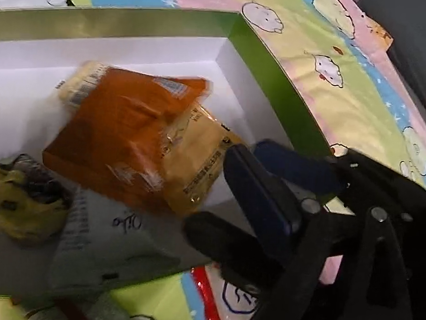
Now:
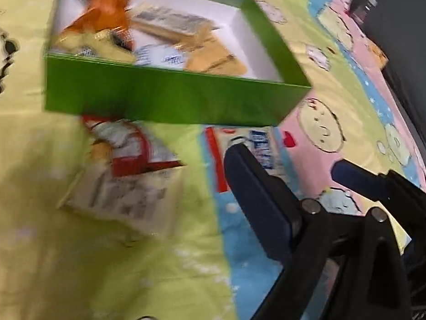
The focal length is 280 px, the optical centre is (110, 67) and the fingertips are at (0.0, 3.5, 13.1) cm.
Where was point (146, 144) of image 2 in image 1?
out of view
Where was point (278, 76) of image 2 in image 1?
[288, 140]
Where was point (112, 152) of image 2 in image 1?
out of view
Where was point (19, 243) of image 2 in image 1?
out of view
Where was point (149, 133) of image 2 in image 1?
[104, 319]
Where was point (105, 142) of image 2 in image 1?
out of view
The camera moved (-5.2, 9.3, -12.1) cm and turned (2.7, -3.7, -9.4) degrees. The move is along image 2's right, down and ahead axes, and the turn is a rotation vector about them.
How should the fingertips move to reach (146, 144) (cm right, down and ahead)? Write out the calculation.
In image 1: out of view, so can't triangulate
Depth by eye ≈ 20.9 cm
Right of the camera ≈ 2.7 cm
Down from the camera ≈ 5.9 cm
From the fingertips = (right, down, depth) - fingertips = (2.7, 5.9, 20.9) - (0.0, 3.5, 13.1) = (2.7, 2.4, 7.8) cm
Between the fingers? no
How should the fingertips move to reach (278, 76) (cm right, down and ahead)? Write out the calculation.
In image 1: (288, 140)
Lens distortion: too large to triangulate
Depth by eye ≈ 29.4 cm
Right of the camera ≈ 20.2 cm
Down from the camera ≈ 1.2 cm
From the fingertips = (right, down, depth) - fingertips = (20.2, 1.2, 29.4) - (0.0, 3.5, 13.1) = (20.2, -2.3, 16.3) cm
Between the fingers? no
